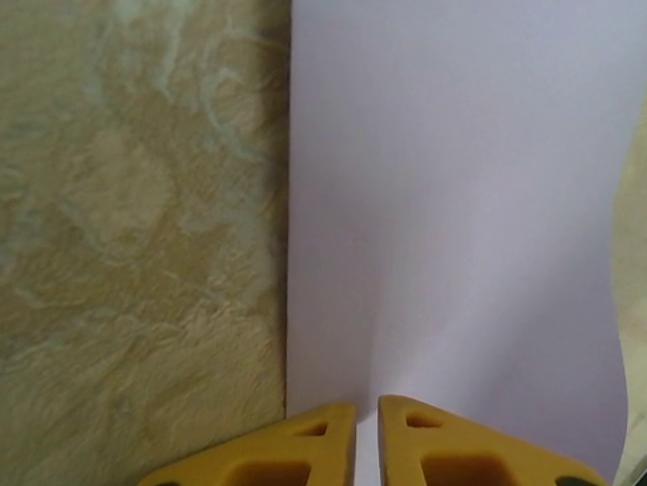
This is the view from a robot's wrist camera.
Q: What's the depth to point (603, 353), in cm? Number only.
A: 15.4
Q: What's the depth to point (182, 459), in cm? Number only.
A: 7.3
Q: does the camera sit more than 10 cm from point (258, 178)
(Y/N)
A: N.
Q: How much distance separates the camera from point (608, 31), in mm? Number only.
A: 91
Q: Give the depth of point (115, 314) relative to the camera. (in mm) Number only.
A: 57
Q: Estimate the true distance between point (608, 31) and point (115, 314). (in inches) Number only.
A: 3.7
